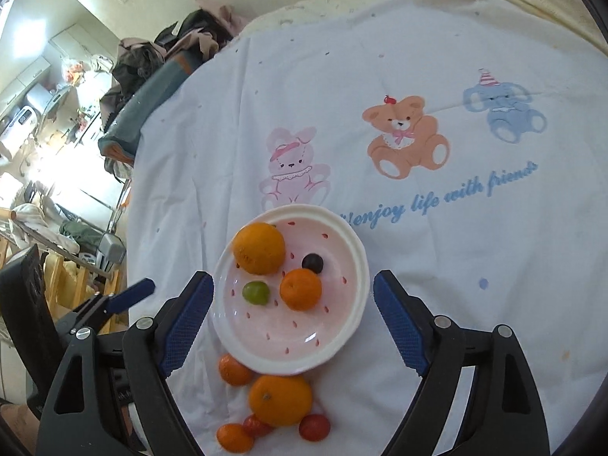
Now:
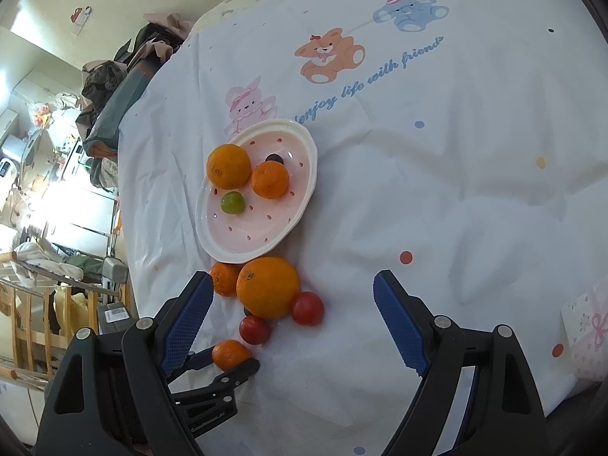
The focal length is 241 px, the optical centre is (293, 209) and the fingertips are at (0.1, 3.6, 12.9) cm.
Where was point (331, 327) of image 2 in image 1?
[332, 445]
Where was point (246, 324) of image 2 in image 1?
[252, 422]
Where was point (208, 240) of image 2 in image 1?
[221, 319]
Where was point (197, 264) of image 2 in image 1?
[205, 339]
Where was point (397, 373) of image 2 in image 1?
out of view
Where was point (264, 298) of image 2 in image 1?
[277, 418]
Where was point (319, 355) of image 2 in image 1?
out of view
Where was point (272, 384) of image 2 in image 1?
out of view
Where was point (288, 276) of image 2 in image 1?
[303, 401]
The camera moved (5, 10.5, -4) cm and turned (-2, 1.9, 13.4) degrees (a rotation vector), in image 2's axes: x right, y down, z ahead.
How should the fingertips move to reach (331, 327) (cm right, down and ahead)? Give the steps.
Match in image 1: (332, 445)
Lens distortion: too large to triangulate
Depth ~ 19.3 cm
Right of the camera ~ 3.4 cm
Down from the camera ~ 10.4 cm
Offset = (right, down, depth) - fingertips = (3.4, 10.4, 19.3) - (0.1, 3.6, 12.9) = (3.3, 6.8, 6.4) cm
Would the fingertips close on that exact spot? no
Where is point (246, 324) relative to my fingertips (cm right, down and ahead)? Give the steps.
Match in image 1: (252, 422)
Lens distortion: too large to triangulate
Depth ~ 21.9 cm
Right of the camera ~ -4.7 cm
Down from the camera ~ 11.4 cm
Offset = (right, down, depth) - fingertips = (-4.7, 11.4, 21.9) - (0.1, 3.6, 12.9) = (-4.8, 7.8, 9.0) cm
Would the fingertips close on that exact spot? no
